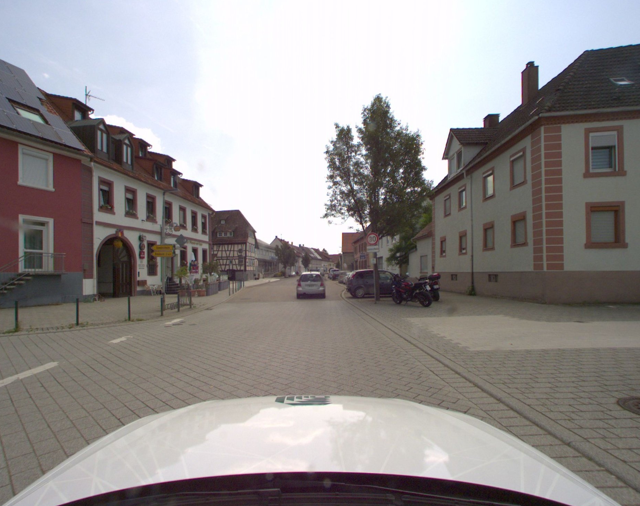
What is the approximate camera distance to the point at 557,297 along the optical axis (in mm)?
13313

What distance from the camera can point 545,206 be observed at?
535 inches

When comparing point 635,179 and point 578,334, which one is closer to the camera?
point 578,334

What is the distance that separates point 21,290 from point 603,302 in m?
23.5

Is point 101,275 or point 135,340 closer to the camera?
point 135,340

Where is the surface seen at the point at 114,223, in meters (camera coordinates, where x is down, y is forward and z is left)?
(-1.76, 19.72, 12.56)

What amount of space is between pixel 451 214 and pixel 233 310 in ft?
51.3

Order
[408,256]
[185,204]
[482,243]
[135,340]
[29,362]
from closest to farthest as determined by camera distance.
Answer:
[29,362], [135,340], [482,243], [185,204], [408,256]

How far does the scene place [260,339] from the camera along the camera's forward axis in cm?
770

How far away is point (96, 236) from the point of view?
18192mm

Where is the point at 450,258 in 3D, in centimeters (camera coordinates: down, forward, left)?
(41, 2278, -852)

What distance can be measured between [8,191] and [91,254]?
15.1 feet

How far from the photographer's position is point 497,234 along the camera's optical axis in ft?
55.7

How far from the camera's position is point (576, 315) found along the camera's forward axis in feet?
34.5

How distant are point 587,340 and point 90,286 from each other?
68.2 ft

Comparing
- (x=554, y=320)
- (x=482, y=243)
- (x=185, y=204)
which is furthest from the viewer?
(x=185, y=204)

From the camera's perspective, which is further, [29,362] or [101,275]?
[101,275]

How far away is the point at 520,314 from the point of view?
10973mm

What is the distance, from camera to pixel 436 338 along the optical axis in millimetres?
7475

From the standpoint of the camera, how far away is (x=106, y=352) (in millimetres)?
6251

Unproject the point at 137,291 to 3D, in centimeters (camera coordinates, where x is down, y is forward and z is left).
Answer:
(257, 2169, 1231)

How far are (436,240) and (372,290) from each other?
8.97 metres

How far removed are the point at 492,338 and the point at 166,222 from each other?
2439 cm
